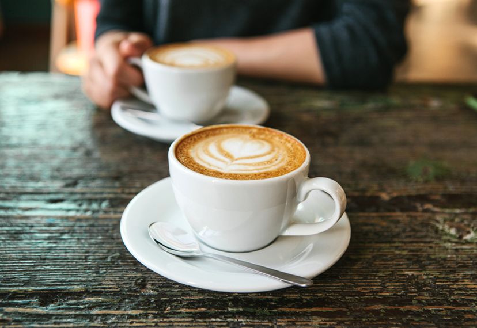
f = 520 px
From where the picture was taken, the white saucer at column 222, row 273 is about 13 inches away.
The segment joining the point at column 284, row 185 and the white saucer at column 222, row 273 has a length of 3 inches.
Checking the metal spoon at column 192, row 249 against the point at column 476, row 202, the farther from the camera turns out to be the point at column 476, row 202.
